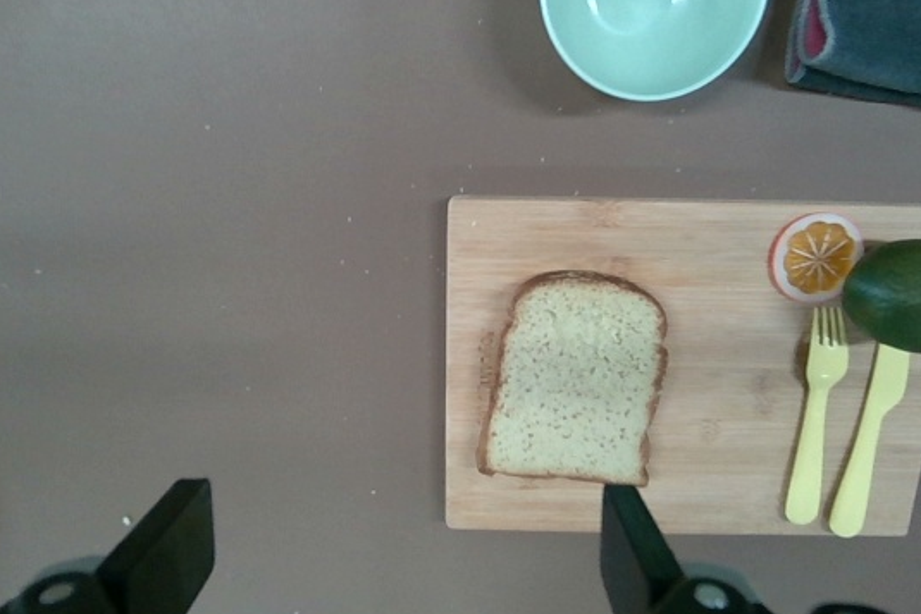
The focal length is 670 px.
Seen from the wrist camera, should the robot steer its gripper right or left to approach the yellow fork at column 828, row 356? right
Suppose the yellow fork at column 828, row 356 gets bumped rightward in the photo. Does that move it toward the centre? no
